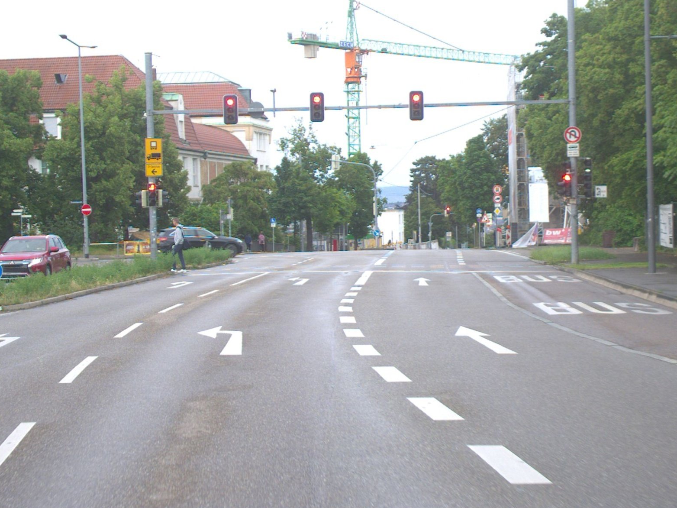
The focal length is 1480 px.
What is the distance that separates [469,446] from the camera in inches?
404

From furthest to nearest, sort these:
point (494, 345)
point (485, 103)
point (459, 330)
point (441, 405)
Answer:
point (485, 103), point (459, 330), point (494, 345), point (441, 405)

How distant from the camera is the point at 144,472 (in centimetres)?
924

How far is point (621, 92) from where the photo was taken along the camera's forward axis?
5311cm

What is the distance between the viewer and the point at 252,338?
20.1 metres

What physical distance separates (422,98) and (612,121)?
288 inches

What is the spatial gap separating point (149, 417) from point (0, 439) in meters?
1.64

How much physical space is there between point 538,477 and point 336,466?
1.30 meters

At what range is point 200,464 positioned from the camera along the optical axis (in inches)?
374

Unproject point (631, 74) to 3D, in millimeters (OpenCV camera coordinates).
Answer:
(10599, -6458, 53583)

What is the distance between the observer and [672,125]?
48878 millimetres

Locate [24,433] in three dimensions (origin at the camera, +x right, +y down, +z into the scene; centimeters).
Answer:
(-232, 132, 1097)

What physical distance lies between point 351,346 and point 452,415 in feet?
22.7

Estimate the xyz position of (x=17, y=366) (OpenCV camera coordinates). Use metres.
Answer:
(-3.50, 1.22, 16.21)

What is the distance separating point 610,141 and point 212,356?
44.5 m

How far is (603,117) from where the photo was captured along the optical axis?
180 ft

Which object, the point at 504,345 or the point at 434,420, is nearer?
the point at 434,420

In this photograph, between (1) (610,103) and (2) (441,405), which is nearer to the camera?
(2) (441,405)

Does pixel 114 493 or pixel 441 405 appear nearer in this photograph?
pixel 114 493

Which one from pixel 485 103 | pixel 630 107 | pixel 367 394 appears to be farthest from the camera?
pixel 630 107

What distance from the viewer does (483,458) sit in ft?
31.8

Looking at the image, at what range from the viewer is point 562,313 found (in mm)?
26141

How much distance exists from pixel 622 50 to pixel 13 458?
47.1 m
